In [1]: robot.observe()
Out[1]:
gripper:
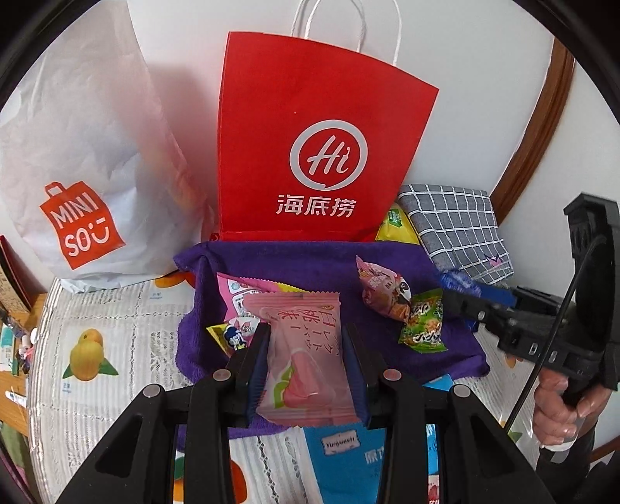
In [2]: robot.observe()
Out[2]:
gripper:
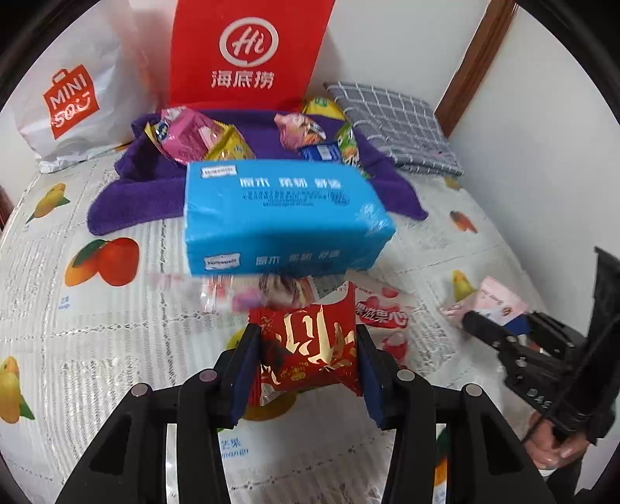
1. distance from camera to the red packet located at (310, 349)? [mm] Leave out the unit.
94
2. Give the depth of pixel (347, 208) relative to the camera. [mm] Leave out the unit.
166
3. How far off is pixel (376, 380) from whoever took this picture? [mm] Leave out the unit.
71
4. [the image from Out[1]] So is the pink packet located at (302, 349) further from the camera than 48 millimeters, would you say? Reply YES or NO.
YES
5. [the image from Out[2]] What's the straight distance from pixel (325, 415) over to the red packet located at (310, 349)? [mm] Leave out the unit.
71
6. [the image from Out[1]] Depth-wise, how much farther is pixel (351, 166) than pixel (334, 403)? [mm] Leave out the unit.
153
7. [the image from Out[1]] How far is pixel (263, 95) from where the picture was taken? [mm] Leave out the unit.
162
